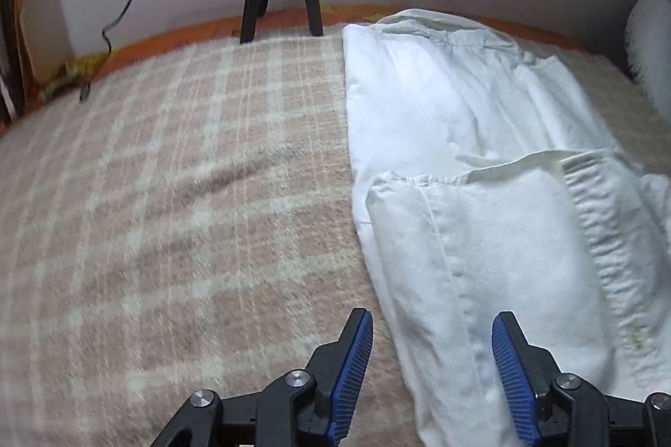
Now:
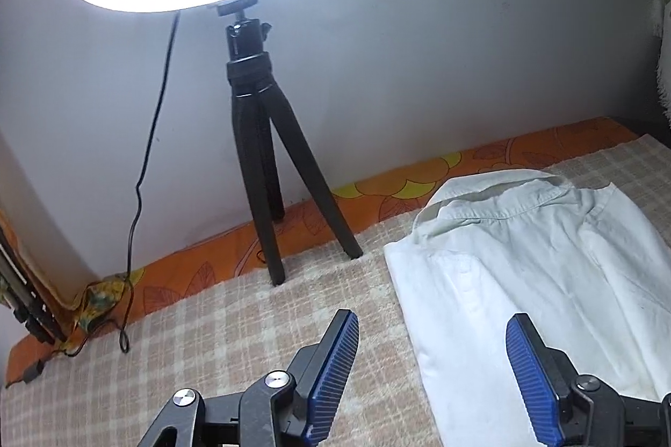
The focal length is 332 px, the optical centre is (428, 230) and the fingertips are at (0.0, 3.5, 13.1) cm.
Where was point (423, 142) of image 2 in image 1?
out of view
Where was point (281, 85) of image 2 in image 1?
out of view
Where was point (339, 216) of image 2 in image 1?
[317, 7]
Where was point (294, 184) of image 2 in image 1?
out of view
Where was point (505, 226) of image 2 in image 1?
[450, 48]
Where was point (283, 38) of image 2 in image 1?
out of view
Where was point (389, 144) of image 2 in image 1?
out of view
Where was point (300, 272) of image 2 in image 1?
[266, 38]
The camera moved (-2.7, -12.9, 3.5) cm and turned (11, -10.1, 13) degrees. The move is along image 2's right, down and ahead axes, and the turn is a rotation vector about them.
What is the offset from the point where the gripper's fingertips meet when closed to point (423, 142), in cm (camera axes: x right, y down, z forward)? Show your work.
In image 1: out of view, so can't triangulate
Depth ≈ 36.5 cm
Right of the camera ≈ -0.6 cm
Down from the camera ≈ -9.9 cm
Offset = (right, down, depth) − fingertips = (-0.6, -9.9, 36.5) − (0.0, 3.5, 13.1) = (-0.6, -13.4, 23.4) cm
Between the fingers? no
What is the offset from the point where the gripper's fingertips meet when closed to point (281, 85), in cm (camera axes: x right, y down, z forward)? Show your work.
In image 1: out of view, so can't triangulate
Depth ≈ 24.9 cm
Right of the camera ≈ -12.8 cm
Down from the camera ≈ -12.7 cm
Offset = (right, down, depth) − fingertips = (-12.8, -12.7, 24.9) − (0.0, 3.5, 13.1) = (-12.8, -16.2, 11.8) cm
Between the fingers? no
